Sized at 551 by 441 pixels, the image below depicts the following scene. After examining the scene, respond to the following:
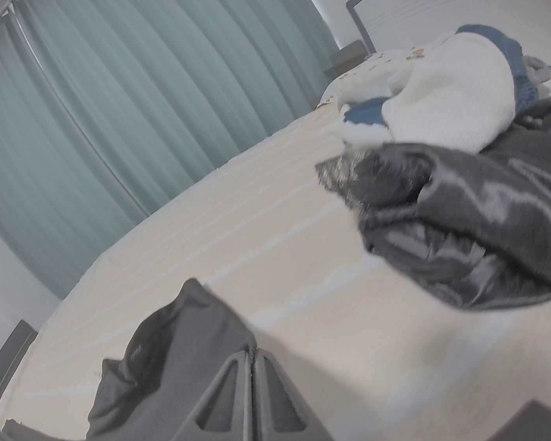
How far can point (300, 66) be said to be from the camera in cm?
117.8

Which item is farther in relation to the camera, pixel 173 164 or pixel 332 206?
pixel 173 164

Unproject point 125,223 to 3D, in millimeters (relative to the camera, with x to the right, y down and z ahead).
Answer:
(-1110, -3, 1266)

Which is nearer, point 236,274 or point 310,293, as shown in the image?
point 310,293

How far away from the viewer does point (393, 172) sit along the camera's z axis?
0.095 m

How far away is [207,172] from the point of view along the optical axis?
1.275 m

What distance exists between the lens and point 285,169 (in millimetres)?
355

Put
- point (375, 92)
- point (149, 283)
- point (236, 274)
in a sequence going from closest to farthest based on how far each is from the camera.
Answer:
point (236, 274) < point (375, 92) < point (149, 283)

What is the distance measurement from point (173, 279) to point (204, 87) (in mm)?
1254

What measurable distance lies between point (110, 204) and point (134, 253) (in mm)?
1106

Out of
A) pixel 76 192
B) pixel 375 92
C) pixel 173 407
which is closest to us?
pixel 173 407

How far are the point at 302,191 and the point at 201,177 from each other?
1179 mm

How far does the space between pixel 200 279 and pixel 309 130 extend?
0.508 meters

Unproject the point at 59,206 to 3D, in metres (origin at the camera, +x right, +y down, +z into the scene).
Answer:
(-1.674, -0.180, 1.068)

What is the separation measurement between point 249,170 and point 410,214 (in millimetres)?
452

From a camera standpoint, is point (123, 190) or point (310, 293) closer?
point (310, 293)

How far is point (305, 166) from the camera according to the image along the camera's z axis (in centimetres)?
32.3

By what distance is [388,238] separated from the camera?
0.102m

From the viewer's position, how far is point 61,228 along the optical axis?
1.128m

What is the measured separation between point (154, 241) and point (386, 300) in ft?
1.619

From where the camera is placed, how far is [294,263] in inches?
6.02

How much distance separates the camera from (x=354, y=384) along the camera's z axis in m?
0.068

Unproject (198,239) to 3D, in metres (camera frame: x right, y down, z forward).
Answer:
(-0.118, 0.027, 0.295)
